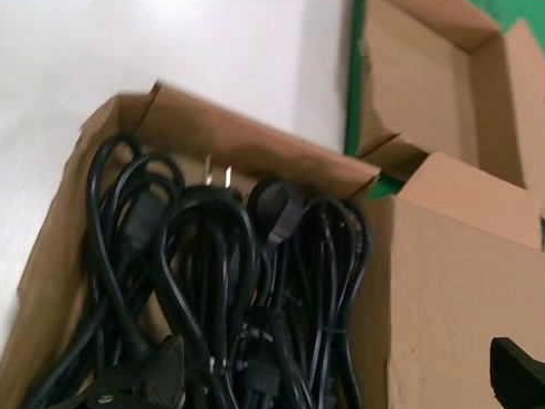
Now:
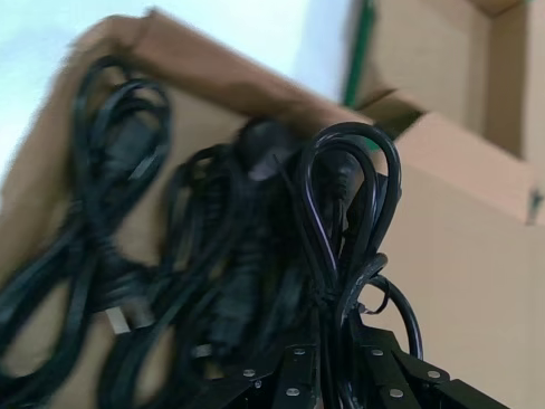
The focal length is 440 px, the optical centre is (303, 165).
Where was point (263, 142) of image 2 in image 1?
[277, 203]
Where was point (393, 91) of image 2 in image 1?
[394, 136]
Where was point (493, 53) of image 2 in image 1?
[476, 86]
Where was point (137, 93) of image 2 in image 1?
[148, 168]
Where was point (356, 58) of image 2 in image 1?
[351, 107]
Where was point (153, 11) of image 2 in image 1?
[158, 84]
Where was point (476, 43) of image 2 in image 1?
[459, 78]
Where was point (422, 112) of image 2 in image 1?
[426, 153]
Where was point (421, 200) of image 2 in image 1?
[437, 242]
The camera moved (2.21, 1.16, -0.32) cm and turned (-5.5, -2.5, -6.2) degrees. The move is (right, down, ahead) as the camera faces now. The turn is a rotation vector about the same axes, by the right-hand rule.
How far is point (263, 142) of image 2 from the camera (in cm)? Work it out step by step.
In image 1: (277, 203)
Lens distortion: small
Corrected for the turn = (277, 203) rotated by (5.5, 2.5, 6.2) degrees = (295, 159)
Shift in x = 295 - 263 = 32 px
Pixels from centre = 295 - 303 = -8 px
Depth = (focal length · move right - pixels from centre · move ahead) / shift = (440 · 2.21 - (-8) · (-0.32)) / 32 = (972.4 - 2.56) / 32 = 969.84 / 32 = 30.3 cm
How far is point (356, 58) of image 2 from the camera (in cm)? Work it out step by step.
In image 1: (351, 107)
Lens distortion: small
Corrected for the turn = (351, 107) rotated by (5.5, 2.5, 6.2) degrees = (380, 70)
Shift in x = 380 - 356 = 24 px
Pixels from centre = 380 - 303 = 77 px
Depth = (focal length · move right - pixels from centre · move ahead) / shift = (440 · 2.21 - 77 · (-0.32)) / 24 = (972.4 - (-24.64)) / 24 = 997.04 / 24 = 41.5 cm
